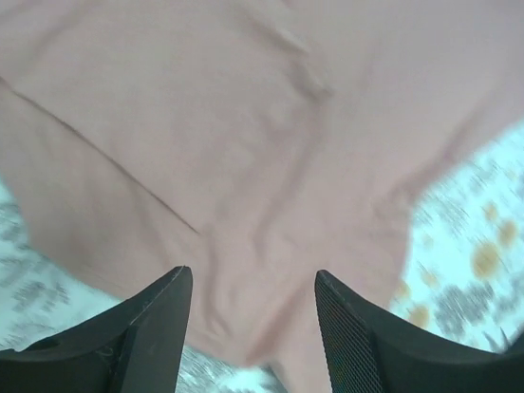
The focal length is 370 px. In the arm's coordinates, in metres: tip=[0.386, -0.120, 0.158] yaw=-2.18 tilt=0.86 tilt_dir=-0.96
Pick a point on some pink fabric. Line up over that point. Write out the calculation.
Pink fabric: pixel (252, 142)
Going straight down, the gripper lands at: (182, 239)
Gap right in the image ≈ 0.055 m
Gap up in the image ≈ 0.075 m
Image right, in the arm's axes = (cos(yaw), sin(yaw)) = (cos(-2.18), sin(-2.18)) = (-0.572, -0.820)
Image up, in the arm's axes = (-sin(yaw), cos(yaw)) = (0.820, -0.572)
Move = gap right × image right + gap up × image up = 0.055 × (-0.572, -0.820) + 0.075 × (0.820, -0.572) = (0.030, -0.088) m
New position = tip + move = (0.386, -0.120) + (0.030, -0.088) = (0.416, -0.208) m
Length of the move = √(0.030² + (-0.088)²) = 0.093 m
Lined up to begin with (within 0.02 m)? 0.093 ≥ 0.02, so no
